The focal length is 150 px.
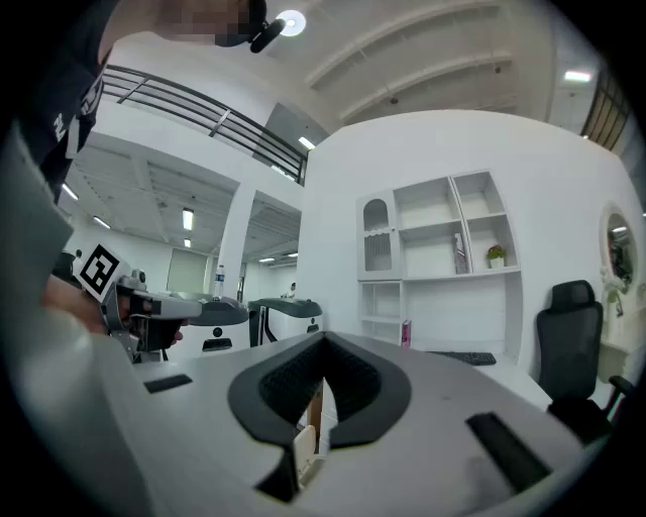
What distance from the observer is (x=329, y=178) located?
85.06 inches

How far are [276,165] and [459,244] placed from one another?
9.259 feet

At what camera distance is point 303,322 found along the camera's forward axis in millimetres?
1224

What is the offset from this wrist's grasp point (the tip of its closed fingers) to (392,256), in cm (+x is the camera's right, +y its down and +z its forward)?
(46.2, -2.0, 84.9)

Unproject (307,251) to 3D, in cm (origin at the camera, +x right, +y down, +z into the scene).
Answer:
(-22.8, -0.1, 210.7)

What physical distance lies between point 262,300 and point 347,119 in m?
6.198

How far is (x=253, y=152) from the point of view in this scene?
2.180m

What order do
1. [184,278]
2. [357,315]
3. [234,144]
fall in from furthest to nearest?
[184,278], [234,144], [357,315]

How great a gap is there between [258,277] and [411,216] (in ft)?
24.064

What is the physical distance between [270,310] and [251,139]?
268.3cm

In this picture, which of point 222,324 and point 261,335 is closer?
point 222,324

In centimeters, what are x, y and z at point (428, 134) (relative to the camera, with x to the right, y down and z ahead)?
(114.5, -128.1, 121.0)

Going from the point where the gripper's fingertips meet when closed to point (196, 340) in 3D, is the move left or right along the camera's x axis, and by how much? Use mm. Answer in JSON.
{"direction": "left", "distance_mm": 679}

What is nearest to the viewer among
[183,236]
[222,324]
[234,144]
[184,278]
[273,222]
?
[222,324]

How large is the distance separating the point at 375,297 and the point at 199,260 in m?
7.685

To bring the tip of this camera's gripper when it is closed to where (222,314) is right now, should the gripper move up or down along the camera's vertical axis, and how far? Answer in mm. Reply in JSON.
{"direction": "down", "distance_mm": 312}

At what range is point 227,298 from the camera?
3.344 feet

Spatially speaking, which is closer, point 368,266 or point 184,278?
point 368,266

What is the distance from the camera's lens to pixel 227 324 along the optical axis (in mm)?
755

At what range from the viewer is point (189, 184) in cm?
199.1

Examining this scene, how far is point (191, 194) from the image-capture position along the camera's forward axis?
2.267 metres

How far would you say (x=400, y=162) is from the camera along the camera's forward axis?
4.593 feet

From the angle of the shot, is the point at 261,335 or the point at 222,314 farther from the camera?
the point at 261,335

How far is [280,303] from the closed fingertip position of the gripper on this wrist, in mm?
1308

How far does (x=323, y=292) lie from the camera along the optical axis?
68.53 inches

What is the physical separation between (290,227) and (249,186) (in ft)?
6.348

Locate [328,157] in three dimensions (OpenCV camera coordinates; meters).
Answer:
(0.083, -1.613, 2.330)
